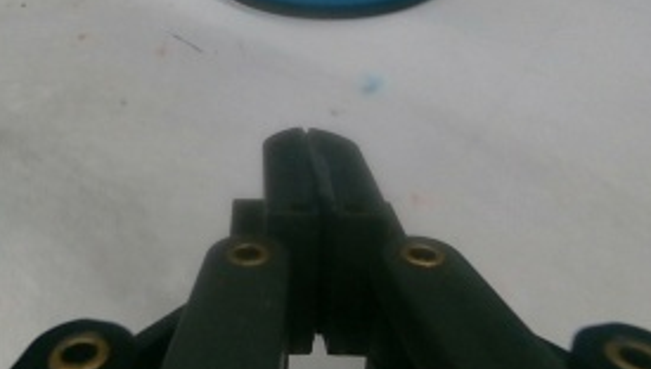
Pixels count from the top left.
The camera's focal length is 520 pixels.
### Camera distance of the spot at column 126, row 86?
208 millimeters

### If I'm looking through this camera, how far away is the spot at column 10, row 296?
142 millimeters

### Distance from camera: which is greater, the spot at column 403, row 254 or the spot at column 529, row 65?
The spot at column 529, row 65

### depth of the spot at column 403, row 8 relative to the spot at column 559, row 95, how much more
43 millimeters

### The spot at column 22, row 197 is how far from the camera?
166 millimeters

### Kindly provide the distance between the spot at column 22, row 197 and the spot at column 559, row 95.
203 millimeters

